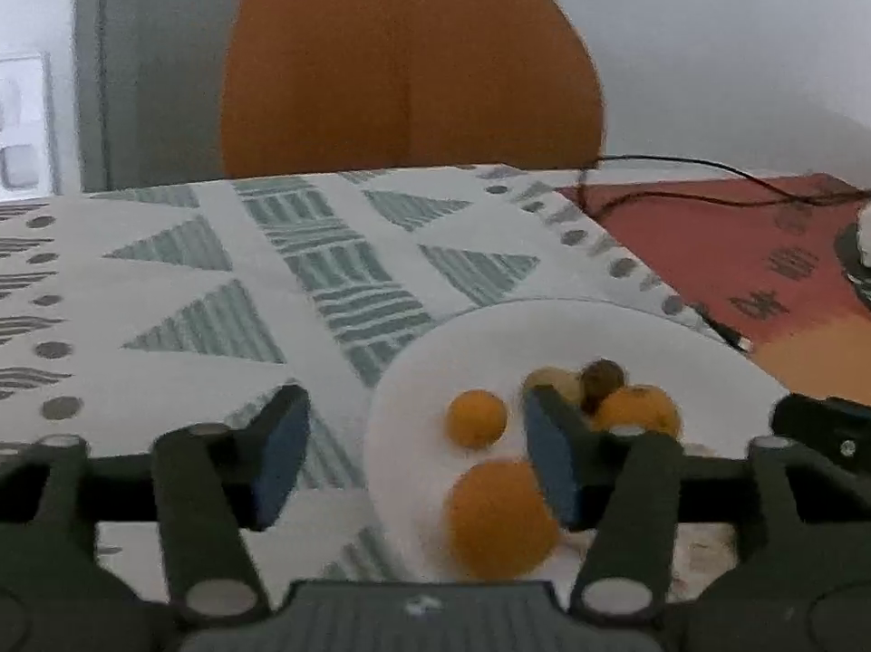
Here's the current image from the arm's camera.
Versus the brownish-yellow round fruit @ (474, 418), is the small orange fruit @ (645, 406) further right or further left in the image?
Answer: right
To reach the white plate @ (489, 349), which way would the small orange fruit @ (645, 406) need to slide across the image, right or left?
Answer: left
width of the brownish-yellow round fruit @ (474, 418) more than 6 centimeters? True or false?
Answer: false
